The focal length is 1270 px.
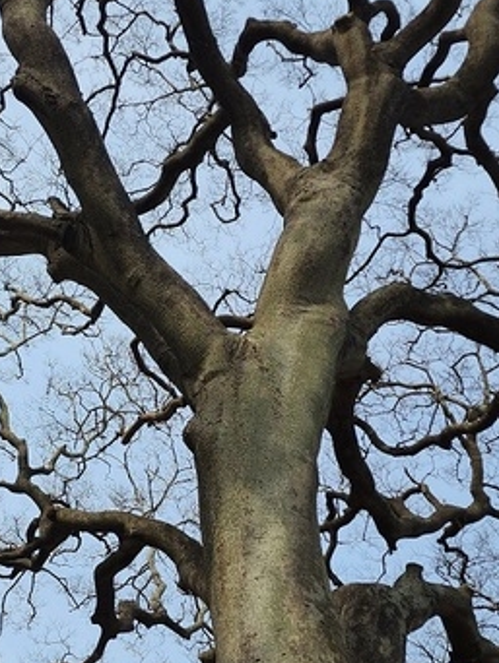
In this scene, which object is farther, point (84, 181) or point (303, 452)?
point (84, 181)

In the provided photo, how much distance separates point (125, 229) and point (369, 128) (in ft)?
3.94

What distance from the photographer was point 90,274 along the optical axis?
196 inches

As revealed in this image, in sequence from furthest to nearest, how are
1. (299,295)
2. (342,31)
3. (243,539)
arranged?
(342,31) → (299,295) → (243,539)

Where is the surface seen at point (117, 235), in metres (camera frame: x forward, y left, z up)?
(4.84, 0.50, 0.37)

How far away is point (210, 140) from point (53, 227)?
2082 millimetres

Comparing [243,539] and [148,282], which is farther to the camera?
[148,282]

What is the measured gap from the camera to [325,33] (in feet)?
19.9

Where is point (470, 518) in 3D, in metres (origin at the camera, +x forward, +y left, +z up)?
(6.34, -1.07, -0.91)

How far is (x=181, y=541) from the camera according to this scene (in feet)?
14.9

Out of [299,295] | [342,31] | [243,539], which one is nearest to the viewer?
[243,539]

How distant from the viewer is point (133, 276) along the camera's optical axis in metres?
4.78

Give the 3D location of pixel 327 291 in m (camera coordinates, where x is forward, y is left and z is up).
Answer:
(4.68, -0.28, 0.14)

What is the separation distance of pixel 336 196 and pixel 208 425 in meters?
1.28

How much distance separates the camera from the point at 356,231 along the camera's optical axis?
5022mm

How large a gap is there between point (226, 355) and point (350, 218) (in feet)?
2.93

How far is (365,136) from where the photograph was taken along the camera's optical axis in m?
5.35

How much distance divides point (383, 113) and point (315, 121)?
5.53ft

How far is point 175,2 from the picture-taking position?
5.83 meters

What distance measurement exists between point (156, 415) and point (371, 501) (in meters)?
1.81

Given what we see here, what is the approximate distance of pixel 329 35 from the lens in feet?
19.6

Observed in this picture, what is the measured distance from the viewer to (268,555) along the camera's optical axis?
3642mm

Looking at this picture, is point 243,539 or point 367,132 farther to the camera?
point 367,132
